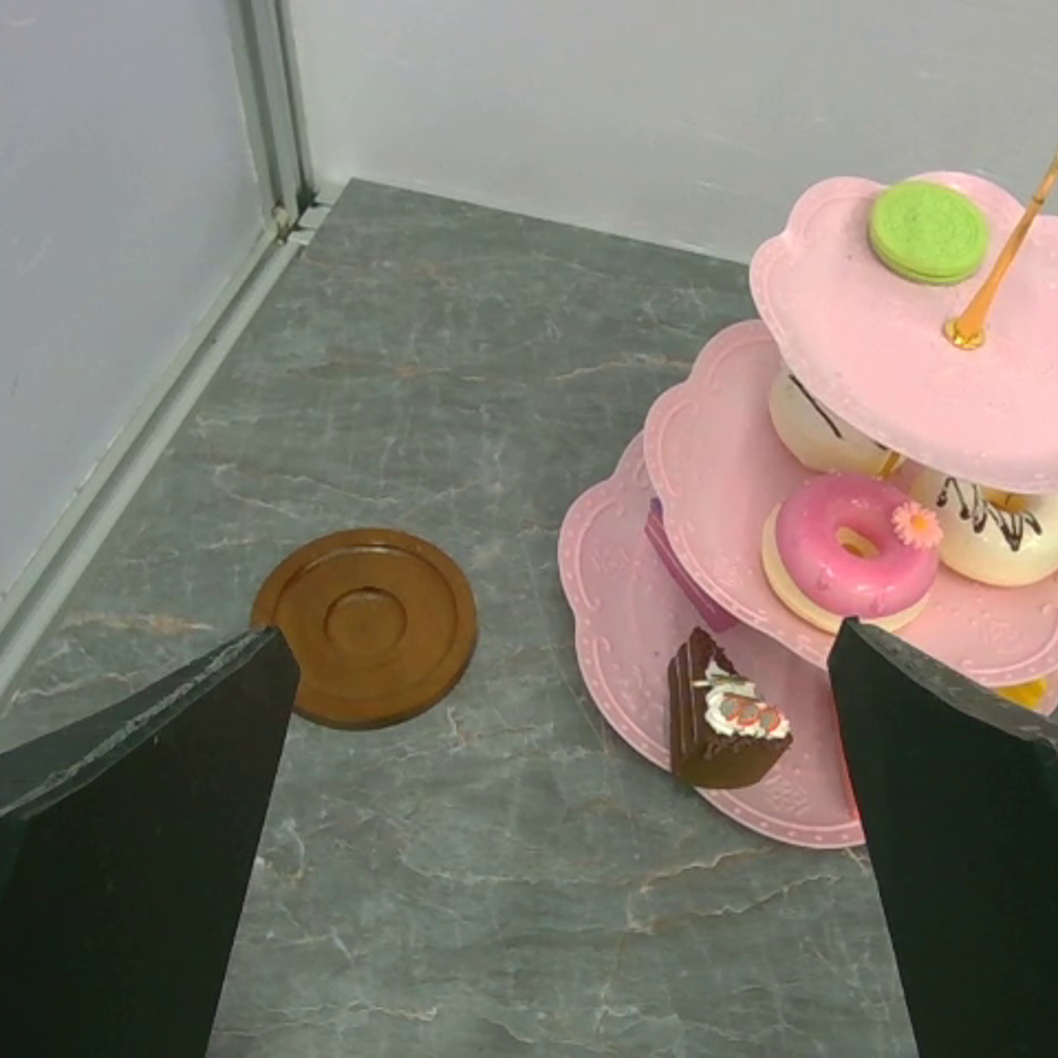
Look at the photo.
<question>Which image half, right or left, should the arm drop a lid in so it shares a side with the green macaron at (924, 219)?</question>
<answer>Right</answer>
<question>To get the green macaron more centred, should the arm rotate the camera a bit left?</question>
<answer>No</answer>
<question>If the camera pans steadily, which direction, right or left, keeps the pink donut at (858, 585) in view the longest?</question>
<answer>Right</answer>
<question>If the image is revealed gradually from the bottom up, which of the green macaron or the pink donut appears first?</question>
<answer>The pink donut</answer>
